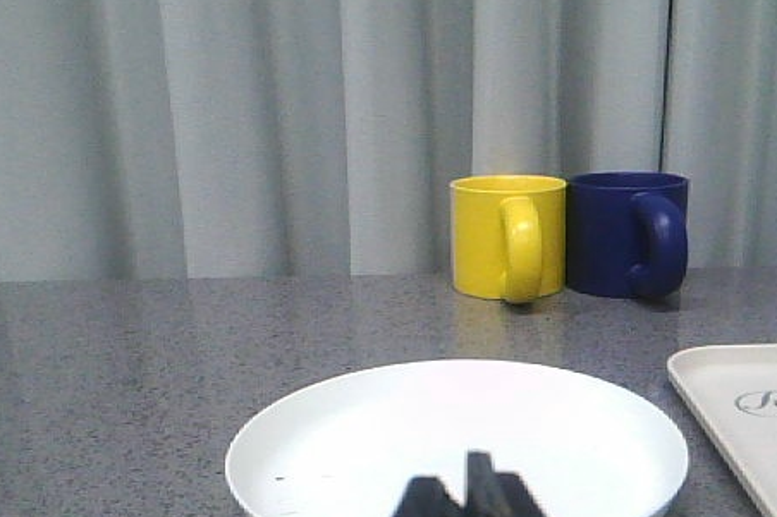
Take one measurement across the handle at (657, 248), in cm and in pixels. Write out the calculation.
Physical span: about 7.1 cm
Edge pixels: (657, 194), (657, 298)
Span in the image = 298 - 194 = 104 px
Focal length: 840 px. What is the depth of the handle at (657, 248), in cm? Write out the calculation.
Depth = focal length * physical span / span in the image = 840 * 7.1 / 104 = 57.3 cm
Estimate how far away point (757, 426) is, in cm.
39.4
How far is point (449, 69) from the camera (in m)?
0.685
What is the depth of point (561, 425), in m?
0.397
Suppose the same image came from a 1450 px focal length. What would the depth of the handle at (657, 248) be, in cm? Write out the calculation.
Depth = focal length * physical span / span in the image = 1450 * 7.1 / 104 = 99.0 cm
